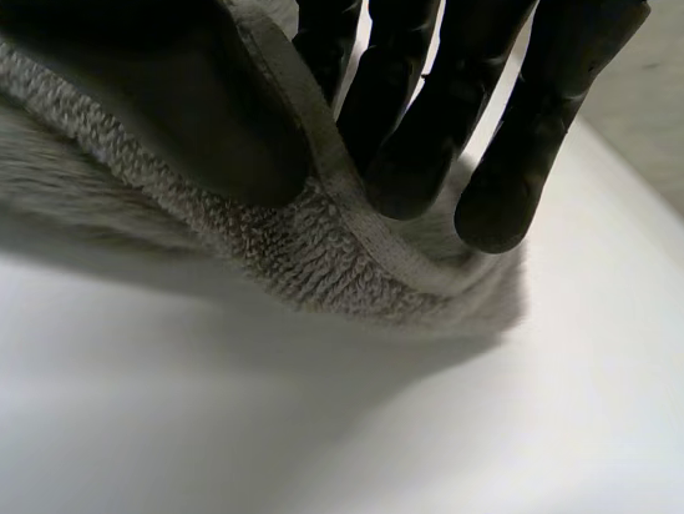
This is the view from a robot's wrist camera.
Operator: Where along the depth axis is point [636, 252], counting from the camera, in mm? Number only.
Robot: 435
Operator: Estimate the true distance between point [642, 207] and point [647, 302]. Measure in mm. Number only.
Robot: 194
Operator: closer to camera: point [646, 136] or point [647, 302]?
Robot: point [647, 302]
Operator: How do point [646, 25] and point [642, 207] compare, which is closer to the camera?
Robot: point [642, 207]
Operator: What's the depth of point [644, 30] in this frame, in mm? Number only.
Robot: 616
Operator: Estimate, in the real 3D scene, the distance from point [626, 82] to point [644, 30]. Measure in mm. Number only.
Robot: 65
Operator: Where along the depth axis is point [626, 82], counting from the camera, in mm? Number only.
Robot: 632
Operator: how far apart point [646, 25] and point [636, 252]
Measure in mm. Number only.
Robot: 362
